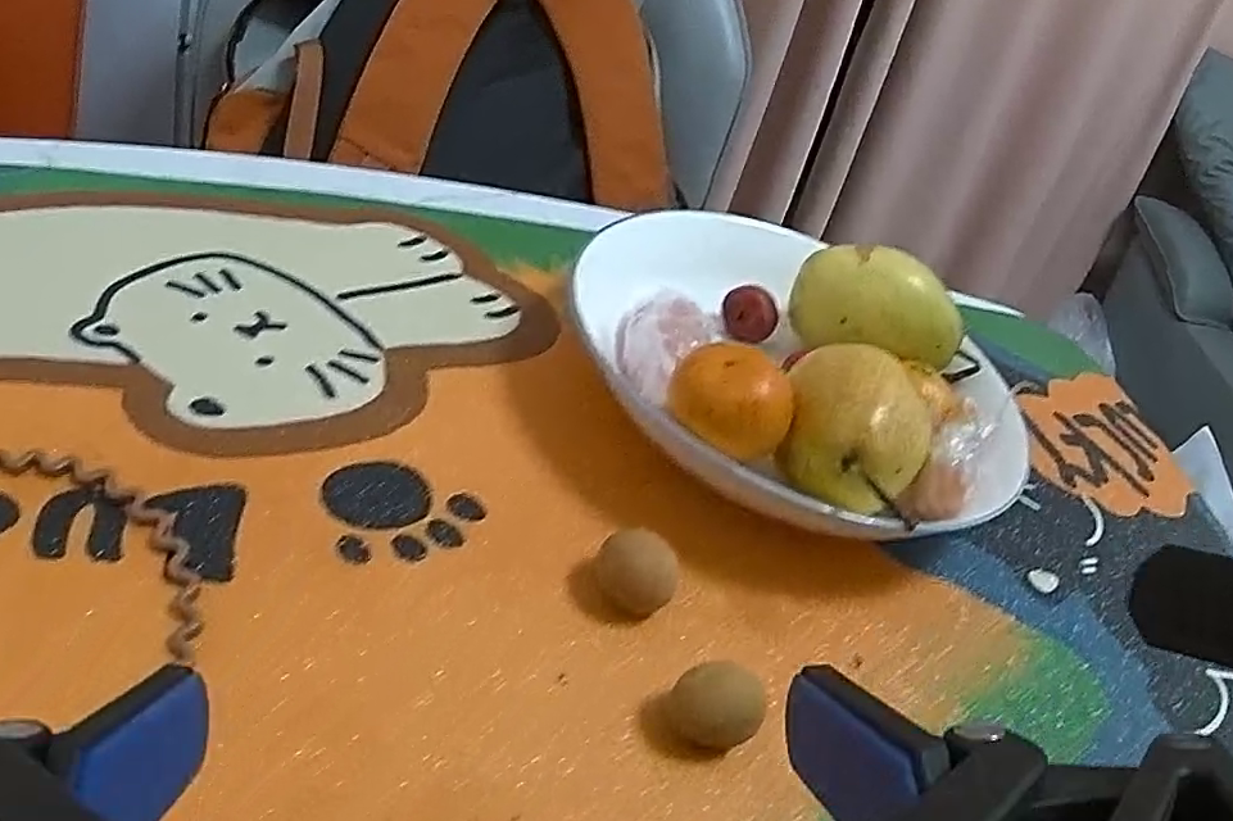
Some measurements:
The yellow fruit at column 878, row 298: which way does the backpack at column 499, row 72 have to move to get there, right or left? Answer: right
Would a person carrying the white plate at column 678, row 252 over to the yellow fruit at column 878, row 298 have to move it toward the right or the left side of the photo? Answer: right
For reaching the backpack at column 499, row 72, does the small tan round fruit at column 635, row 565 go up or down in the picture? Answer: up
